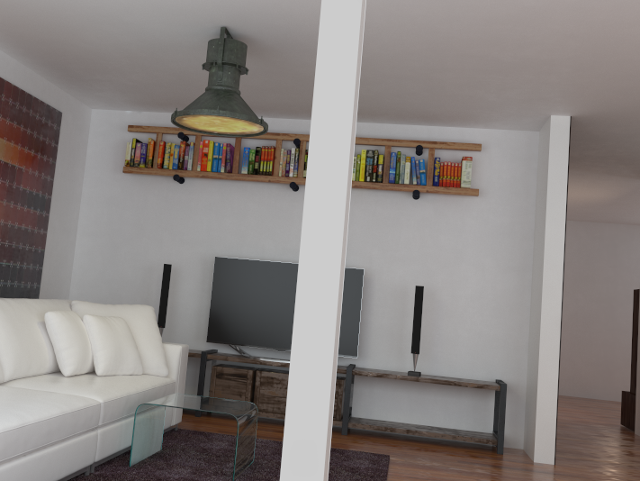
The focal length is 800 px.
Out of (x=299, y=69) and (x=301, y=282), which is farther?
(x=299, y=69)

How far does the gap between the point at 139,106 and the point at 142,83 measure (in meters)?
0.82

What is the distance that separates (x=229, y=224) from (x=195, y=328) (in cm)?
92

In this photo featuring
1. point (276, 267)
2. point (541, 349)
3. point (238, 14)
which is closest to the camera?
point (238, 14)

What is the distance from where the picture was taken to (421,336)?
6.52m

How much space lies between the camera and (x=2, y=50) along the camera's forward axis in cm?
539

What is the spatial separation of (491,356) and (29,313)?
3.60m

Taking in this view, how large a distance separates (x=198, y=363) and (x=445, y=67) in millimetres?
3241

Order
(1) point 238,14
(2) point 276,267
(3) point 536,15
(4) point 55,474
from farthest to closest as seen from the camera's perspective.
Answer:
1. (2) point 276,267
2. (1) point 238,14
3. (3) point 536,15
4. (4) point 55,474

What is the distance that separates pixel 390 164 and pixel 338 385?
70.6 inches

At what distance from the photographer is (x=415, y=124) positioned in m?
6.66

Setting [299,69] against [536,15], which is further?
[299,69]

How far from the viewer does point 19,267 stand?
590 cm

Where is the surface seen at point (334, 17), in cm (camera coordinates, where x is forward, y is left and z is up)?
(169, -3, 47)

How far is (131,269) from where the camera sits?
6832mm

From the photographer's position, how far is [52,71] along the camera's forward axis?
19.1 feet

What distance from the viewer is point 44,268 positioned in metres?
6.35

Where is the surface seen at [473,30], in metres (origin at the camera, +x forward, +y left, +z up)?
(4.35, -0.83, 1.14)

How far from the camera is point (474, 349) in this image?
6.47 m

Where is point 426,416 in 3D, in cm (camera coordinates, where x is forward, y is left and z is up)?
(646, -83, -139)

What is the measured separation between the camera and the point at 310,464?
1.61m

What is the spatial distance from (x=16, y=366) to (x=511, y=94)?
3.63 meters
